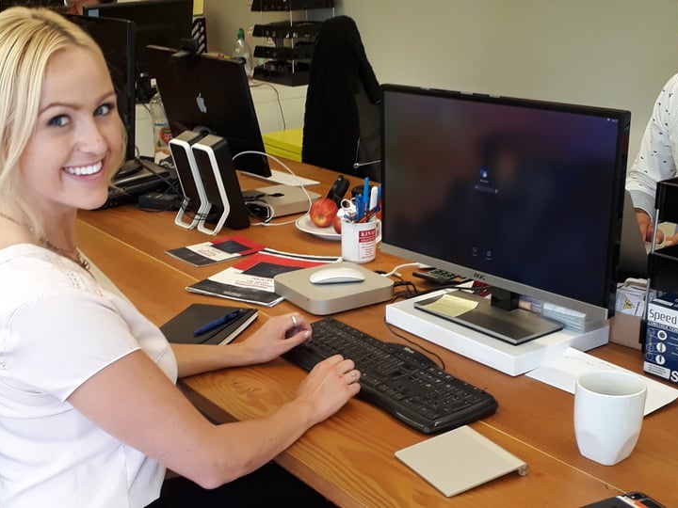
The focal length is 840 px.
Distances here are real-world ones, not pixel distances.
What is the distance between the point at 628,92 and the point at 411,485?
2599 millimetres

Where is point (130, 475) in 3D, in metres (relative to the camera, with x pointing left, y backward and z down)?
(0.31, -1.24, 0.33)

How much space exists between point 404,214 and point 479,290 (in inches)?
8.9

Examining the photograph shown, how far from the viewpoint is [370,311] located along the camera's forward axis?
174 centimetres

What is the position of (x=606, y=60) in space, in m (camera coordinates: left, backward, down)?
(-1.07, -3.37, -0.77)

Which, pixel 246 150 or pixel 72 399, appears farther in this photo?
pixel 246 150

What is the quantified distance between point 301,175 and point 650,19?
1.45 m

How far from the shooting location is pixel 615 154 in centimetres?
129

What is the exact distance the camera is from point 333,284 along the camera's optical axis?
179 cm

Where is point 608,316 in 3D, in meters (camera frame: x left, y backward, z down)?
(-0.44, -1.39, 0.10)

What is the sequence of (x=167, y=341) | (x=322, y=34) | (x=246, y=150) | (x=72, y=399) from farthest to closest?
(x=322, y=34) → (x=246, y=150) → (x=167, y=341) → (x=72, y=399)

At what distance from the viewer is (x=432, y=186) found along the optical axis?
1.61 metres

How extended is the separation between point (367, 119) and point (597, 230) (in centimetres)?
213

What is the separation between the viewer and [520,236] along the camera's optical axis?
4.82 feet

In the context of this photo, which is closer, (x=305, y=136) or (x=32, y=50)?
(x=32, y=50)

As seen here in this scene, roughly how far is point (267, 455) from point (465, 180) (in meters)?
0.62

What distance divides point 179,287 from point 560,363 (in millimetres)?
884

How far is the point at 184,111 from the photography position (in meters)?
2.70

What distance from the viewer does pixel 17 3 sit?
206 inches

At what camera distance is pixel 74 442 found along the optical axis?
120 cm

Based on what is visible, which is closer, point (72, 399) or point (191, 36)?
point (72, 399)

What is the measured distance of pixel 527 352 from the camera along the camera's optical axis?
4.72 ft

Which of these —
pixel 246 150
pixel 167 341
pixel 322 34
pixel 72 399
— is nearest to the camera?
pixel 72 399
